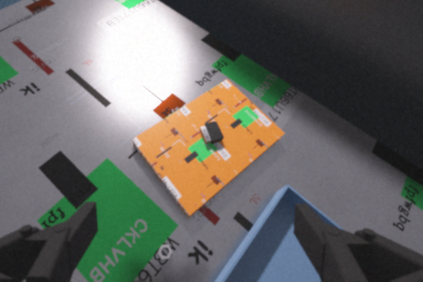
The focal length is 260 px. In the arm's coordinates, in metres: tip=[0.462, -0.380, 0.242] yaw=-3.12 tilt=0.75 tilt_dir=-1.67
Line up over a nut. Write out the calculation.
Nut: pixel (165, 246)
Where the gripper would land if it went straight down: (173, 251)
Offset right in the picture ≈ -0.012 m
Offset up in the picture ≈ 0.003 m
Picture right, in the arm's axes = (cos(yaw), sin(yaw)) = (cos(-3.12), sin(-3.12)) = (-1.000, -0.022)
Picture up, in the arm's axes = (-sin(yaw), cos(yaw)) = (0.022, -1.000)
Move = offset right × picture right + offset up × picture up = -0.012 × (-1.000, -0.022) + 0.003 × (0.022, -1.000) = (0.012, -0.003) m
Target = tip + move = (0.462, -0.380) + (0.012, -0.003) = (0.474, -0.383) m
Distance to move = √(0.012² + (-0.003)²) = 0.012 m
Lined up before moving (within 0.02 m)? 0.012 < 0.02, so yes
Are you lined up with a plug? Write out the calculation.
Plug: pixel (211, 132)
Where the gripper would land if it went straight down: (173, 251)
Offset right in the picture ≈ 0.050 m
Offset up in the picture ≈ 0.161 m
Picture right, in the arm's axes = (cos(yaw), sin(yaw)) = (cos(-3.12), sin(-3.12)) = (-1.000, -0.022)
Picture up, in the arm's axes = (-sin(yaw), cos(yaw)) = (0.022, -1.000)
Move = offset right × picture right + offset up × picture up = 0.050 × (-1.000, -0.022) + 0.161 × (0.022, -1.000) = (-0.046, -0.162) m
Target = tip + move = (0.462, -0.380) + (-0.046, -0.162) = (0.416, -0.542) m
Distance to move = √((-0.046)² + (-0.162)²) = 0.168 m
Lined up (within 0.02 m)? 0.168 ≥ 0.02, so no
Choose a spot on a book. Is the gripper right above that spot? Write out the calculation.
Book: pixel (199, 159)
Where the gripper would land if it went straight down: (173, 251)
Offset right in the picture ≈ 0.032 m
Offset up in the picture ≈ 0.121 m
Picture right, in the arm's axes = (cos(yaw), sin(yaw)) = (cos(-3.12), sin(-3.12)) = (-1.000, -0.022)
Picture up, in the arm's axes = (-sin(yaw), cos(yaw)) = (0.022, -1.000)
Move = offset right × picture right + offset up × picture up = 0.032 × (-1.000, -0.022) + 0.121 × (0.022, -1.000) = (-0.029, -0.122) m
Target = tip + move = (0.462, -0.380) + (-0.029, -0.122) = (0.433, -0.502) m
Distance to move = √((-0.029)² + (-0.122)²) = 0.125 m
Lined up (within 0.02 m)? 0.125 ≥ 0.02, so no
